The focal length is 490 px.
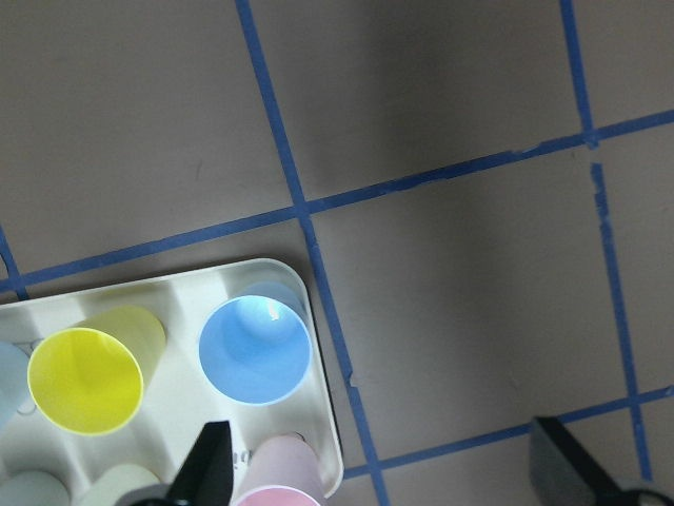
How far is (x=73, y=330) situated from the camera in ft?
1.115

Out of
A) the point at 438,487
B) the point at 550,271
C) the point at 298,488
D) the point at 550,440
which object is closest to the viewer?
the point at 550,440

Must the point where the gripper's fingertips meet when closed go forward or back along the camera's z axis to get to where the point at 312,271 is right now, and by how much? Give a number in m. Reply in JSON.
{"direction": "forward", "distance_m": 0.244}

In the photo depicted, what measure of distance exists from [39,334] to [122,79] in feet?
0.715

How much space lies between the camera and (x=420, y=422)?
432mm

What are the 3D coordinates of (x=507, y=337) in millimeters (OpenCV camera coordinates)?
(144, 71, 421)

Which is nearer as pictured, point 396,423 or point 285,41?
point 285,41

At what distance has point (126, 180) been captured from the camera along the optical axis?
15.13 inches

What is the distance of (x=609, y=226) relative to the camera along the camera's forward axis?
1.330 ft

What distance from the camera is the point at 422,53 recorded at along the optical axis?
1.230 ft

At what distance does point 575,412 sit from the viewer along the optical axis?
1.430ft

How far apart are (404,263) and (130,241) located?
0.224 metres

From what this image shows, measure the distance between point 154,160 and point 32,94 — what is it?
0.334 ft

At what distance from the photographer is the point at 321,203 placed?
0.394 metres

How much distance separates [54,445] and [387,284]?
318mm

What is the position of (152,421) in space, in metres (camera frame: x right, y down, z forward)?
(-0.162, 0.143, 0.420)

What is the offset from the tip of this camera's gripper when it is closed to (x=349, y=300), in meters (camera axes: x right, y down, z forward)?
(-0.005, -0.019, 0.250)

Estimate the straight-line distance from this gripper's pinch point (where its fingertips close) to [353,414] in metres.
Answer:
0.282

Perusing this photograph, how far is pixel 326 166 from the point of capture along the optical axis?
0.388m

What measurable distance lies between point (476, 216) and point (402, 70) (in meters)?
0.130

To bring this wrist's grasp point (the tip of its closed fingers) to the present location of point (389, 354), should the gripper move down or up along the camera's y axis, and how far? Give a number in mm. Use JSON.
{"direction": "down", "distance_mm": 28}

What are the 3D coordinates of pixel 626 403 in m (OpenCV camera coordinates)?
(0.256, 0.133, 0.436)

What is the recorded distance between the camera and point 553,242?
40.6 cm

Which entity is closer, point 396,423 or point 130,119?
point 130,119

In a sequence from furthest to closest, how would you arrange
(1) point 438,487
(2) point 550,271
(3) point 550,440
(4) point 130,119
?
(1) point 438,487, (2) point 550,271, (4) point 130,119, (3) point 550,440

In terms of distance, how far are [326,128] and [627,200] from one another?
253 millimetres
